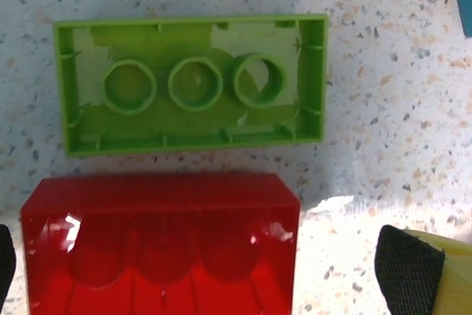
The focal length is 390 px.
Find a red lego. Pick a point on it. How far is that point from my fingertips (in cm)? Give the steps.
Where the fingertips would meet: pixel (194, 248), depth ≈ 9.3 cm
Red lego: pixel (166, 248), depth ≈ 9.2 cm
Ahead = object depth − fingertip depth = 9.2 − 9.3 = -0.1 cm
Right of the fingertips ≈ -0.7 cm
Down from the fingertips ≈ 0.0 cm
Distance = √(ahead² + right² + down²) = √((-0.1)² + (-0.7)² + 0.0²) = 0.7 cm
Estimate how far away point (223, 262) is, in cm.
9.4
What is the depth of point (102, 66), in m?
0.093
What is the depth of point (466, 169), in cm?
11.9
